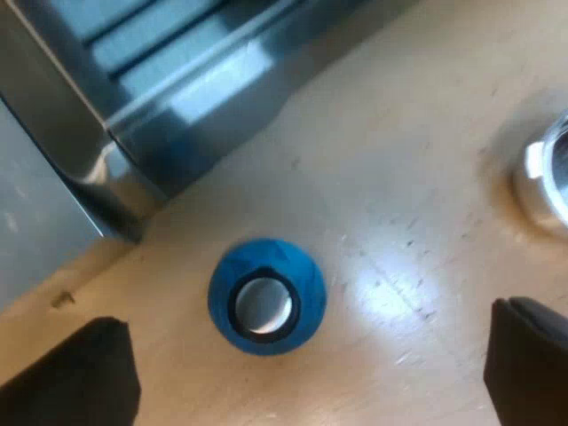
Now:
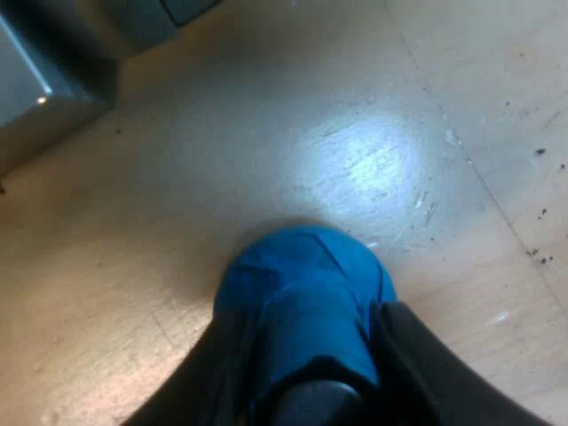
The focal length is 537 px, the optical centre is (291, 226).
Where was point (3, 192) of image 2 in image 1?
[73, 302]
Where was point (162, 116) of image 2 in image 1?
[167, 246]
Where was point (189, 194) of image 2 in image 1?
[185, 291]
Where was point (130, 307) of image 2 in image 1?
[151, 369]
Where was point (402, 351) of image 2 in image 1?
on the gripper
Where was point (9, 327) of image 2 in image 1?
hidden
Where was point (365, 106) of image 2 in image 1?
[289, 226]
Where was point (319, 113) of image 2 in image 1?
[261, 233]
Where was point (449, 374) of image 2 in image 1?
on the gripper
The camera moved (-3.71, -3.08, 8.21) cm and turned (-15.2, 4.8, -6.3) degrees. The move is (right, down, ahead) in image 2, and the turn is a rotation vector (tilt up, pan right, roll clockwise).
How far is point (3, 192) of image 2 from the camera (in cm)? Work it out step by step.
In image 1: (73, 302)
Lens distortion: small
With the camera's turn undone = (73, 302) rotated by (15.2, -4.8, 6.3) degrees = (18, 131)
Parallax in y = 131 − 192 = -61 px
Pixels from centre = 131 − 226 = -95 px
Depth = (focal length × move down − pixels from centre × move ahead) ÷ parallax = (537 × (-3.08) − (-95) × 8.21) ÷ (-61) = (-1653.96 − (-779.95)) ÷ (-61) = -874.01 ÷ (-61) = 14.3 cm
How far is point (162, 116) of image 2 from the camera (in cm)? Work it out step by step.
In image 1: (167, 246)
Lens distortion: small
With the camera's turn undone = (167, 246) rotated by (15.2, -4.8, 6.3) degrees = (121, 83)
Parallax in x = 121 − 162 = -41 px
Pixels from centre = 121 − 291 = -170 px
Depth = (focal length × move right − pixels from centre × move ahead) ÷ parallax = (537 × (-3.71) − (-170) × 8.21) ÷ (-41) = (-1992.27 − (-1395.7)) ÷ (-41) = -596.57 ÷ (-41) = 14.6 cm
